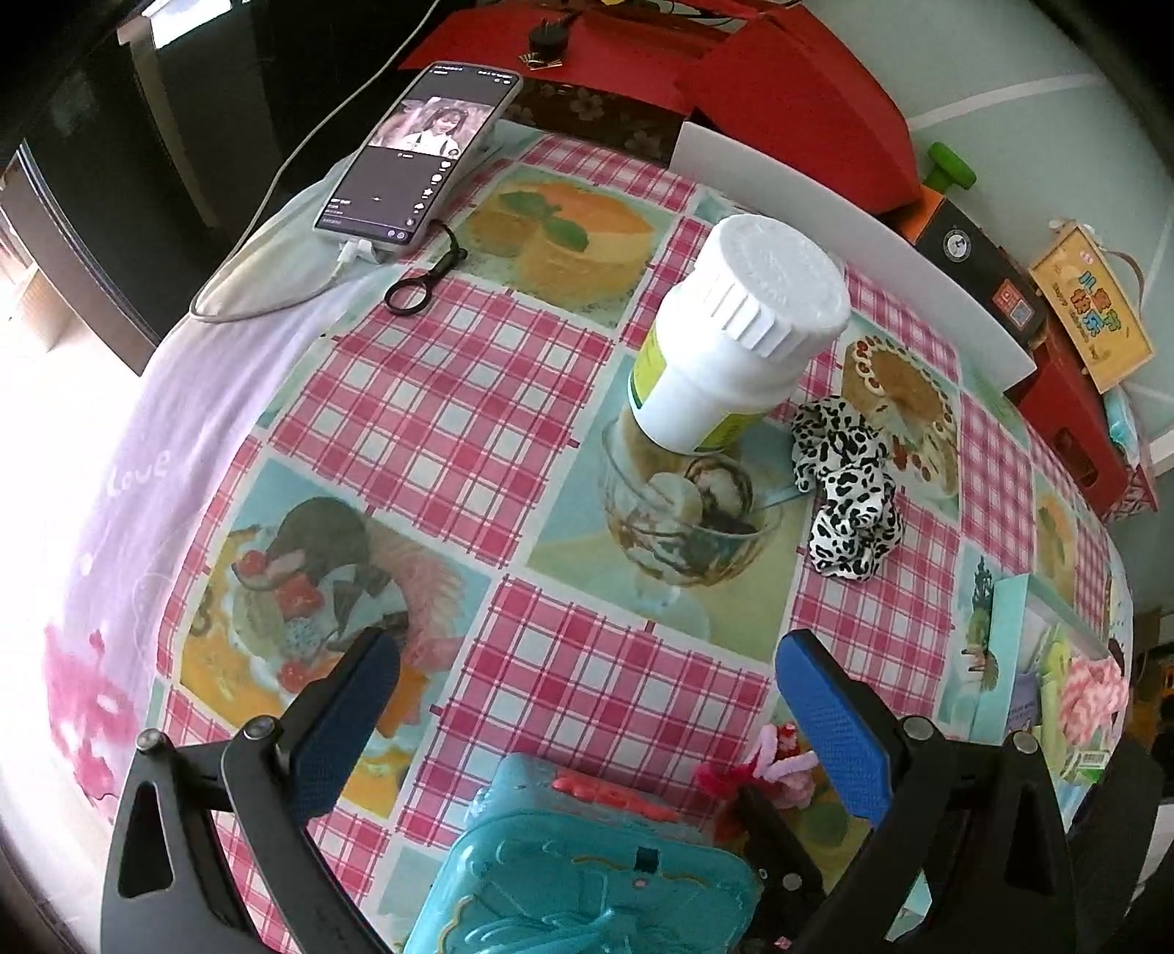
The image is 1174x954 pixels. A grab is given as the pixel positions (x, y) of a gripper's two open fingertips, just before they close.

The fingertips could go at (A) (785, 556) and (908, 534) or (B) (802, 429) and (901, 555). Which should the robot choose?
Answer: A

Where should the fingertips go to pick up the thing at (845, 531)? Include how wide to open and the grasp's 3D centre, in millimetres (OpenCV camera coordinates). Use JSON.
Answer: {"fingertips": [[812, 426], [875, 597]], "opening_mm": 90, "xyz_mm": [126, 3, 191]}

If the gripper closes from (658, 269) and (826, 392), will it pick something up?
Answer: Yes

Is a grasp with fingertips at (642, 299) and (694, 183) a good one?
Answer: No

